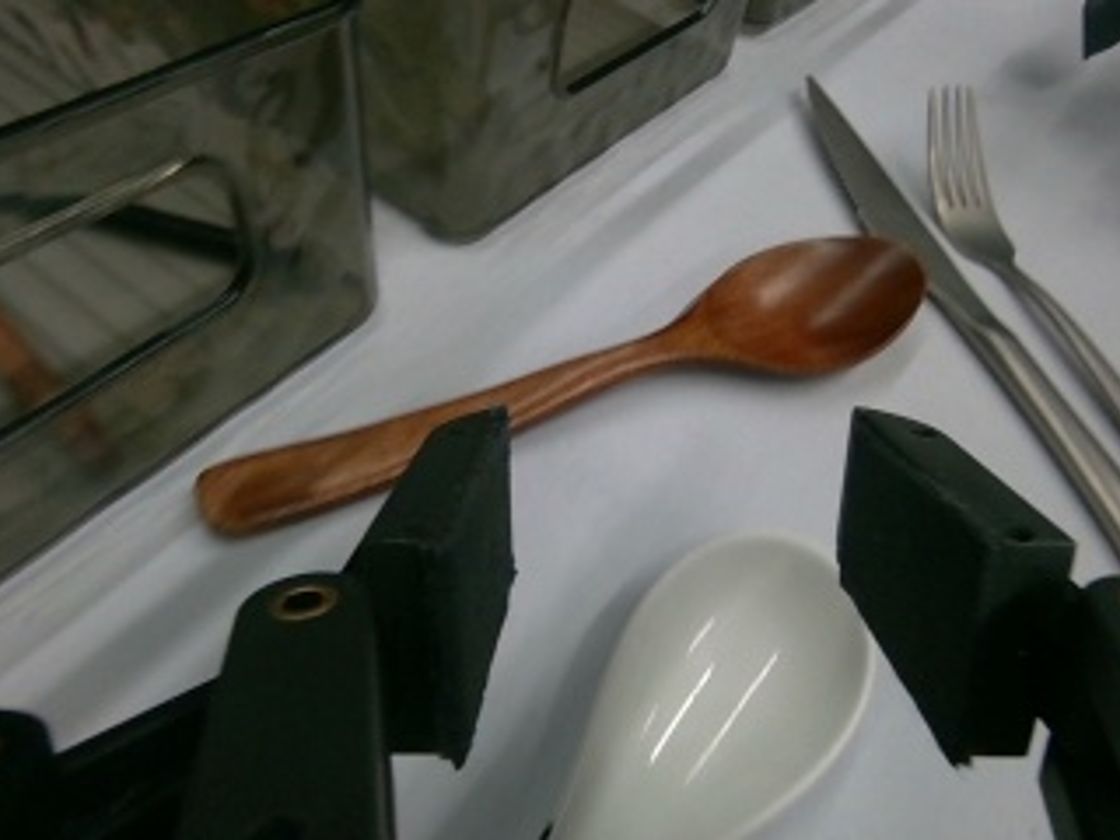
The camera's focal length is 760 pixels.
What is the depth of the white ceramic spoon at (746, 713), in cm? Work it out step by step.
True size ≈ 4.4 cm
Endpoints: (610, 667), (842, 746)
Size in pixels = √((842 − 610)² + (746 − 667)²) = 245 px
Depth = focal length × true size / size in pixels = 760 × 4.4 / 245 = 13.6 cm
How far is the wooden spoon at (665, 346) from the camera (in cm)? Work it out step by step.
True size ≈ 18.0 cm
Endpoints: (202, 476), (920, 276)
Size in pixels = √((920 − 202)² + (476 − 276)²) = 745 px
Depth = focal length × true size / size in pixels = 760 × 18.0 / 745 = 18.4 cm
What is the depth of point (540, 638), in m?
0.15
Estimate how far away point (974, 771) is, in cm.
14.8
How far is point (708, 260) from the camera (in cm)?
22.1
